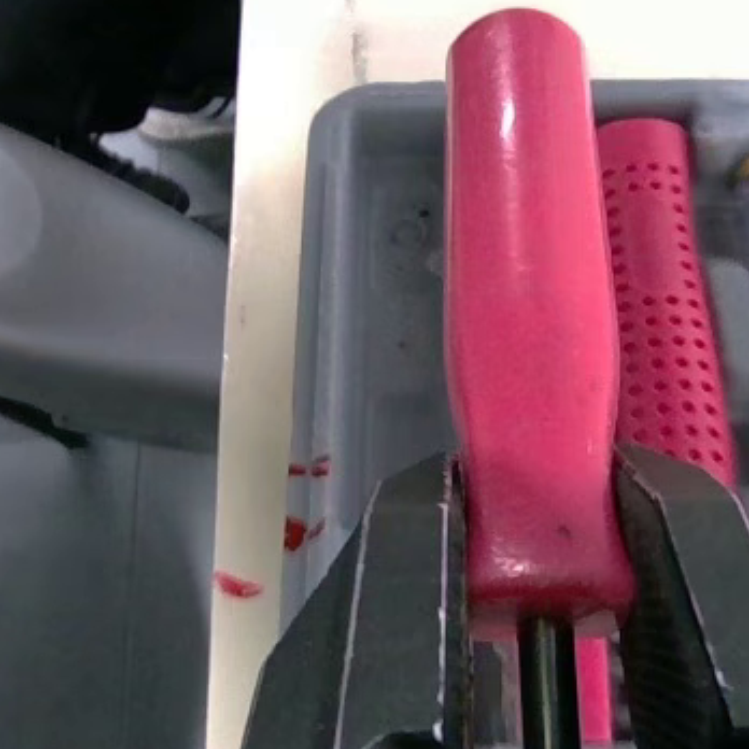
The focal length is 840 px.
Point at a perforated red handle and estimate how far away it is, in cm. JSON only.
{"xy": [674, 414], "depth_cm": 15.6}
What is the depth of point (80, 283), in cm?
29.8
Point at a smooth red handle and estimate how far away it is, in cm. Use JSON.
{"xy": [526, 274], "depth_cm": 9.2}
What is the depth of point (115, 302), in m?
0.308
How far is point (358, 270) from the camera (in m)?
0.176
